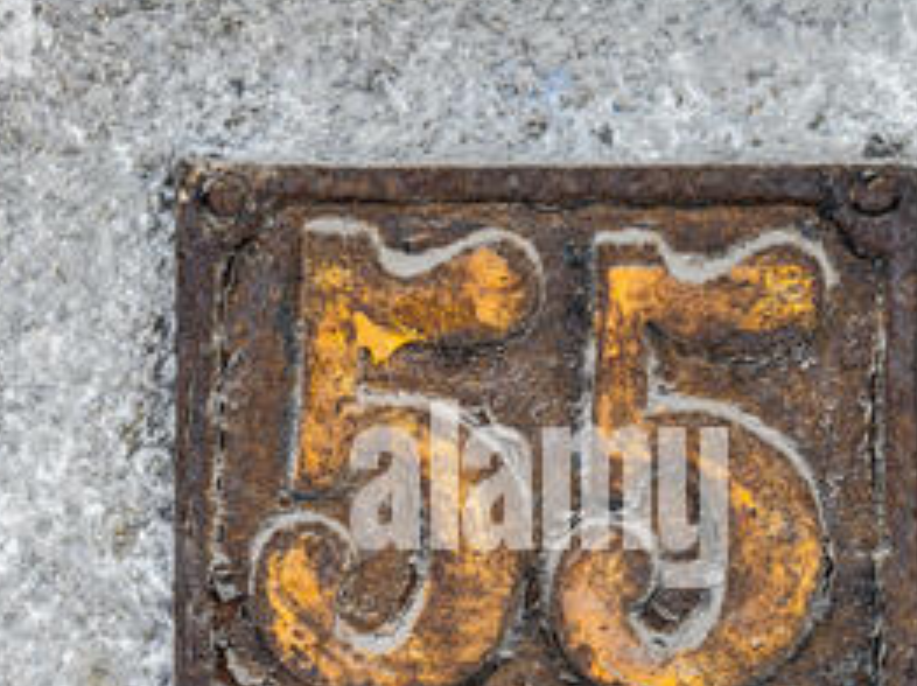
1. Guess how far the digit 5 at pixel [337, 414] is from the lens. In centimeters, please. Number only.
39.0
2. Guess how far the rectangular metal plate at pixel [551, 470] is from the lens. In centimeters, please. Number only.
39.1
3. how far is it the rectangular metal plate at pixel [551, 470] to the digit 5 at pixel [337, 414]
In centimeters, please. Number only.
3.6
